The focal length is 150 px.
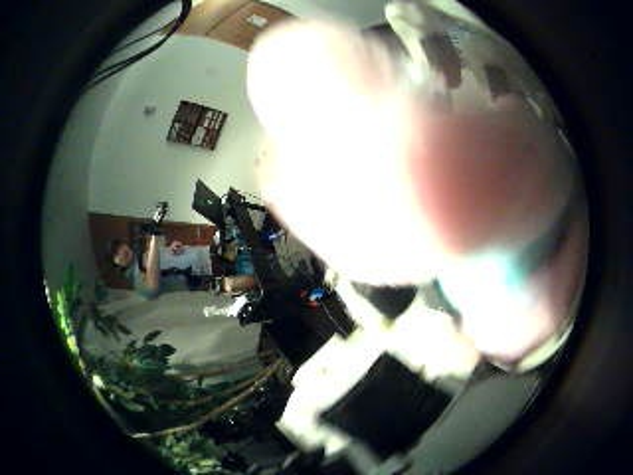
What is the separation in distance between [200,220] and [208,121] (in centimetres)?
137.7

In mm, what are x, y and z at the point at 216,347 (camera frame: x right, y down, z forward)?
(-1160, 1370, 1305)

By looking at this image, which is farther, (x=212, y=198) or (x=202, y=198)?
(x=212, y=198)

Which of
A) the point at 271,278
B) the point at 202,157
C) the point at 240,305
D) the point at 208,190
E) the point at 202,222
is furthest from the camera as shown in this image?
the point at 202,222

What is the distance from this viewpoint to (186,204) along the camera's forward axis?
165.7cm

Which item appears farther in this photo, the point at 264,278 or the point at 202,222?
the point at 202,222

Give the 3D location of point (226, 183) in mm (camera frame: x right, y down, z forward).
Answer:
(-1239, -725, 1895)

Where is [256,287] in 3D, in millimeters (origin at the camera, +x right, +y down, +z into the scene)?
(-262, 251, 641)

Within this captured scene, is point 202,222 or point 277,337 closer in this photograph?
point 277,337

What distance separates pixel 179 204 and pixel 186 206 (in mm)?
119

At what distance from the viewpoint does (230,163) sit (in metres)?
1.80

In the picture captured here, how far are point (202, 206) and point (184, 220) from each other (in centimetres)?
157.4

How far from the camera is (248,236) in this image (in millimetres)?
851

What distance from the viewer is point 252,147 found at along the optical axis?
74.11 inches

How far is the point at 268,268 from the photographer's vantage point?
29.97 inches

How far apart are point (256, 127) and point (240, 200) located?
1.42 metres

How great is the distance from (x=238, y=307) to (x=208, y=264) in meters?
0.56

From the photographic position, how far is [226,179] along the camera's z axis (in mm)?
1869

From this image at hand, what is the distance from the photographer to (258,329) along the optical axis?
6.236ft

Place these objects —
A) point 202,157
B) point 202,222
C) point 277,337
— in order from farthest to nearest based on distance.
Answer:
point 202,222 → point 202,157 → point 277,337

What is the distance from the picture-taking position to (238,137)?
5.562ft

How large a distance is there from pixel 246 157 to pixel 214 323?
242.4cm

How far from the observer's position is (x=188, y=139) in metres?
1.28
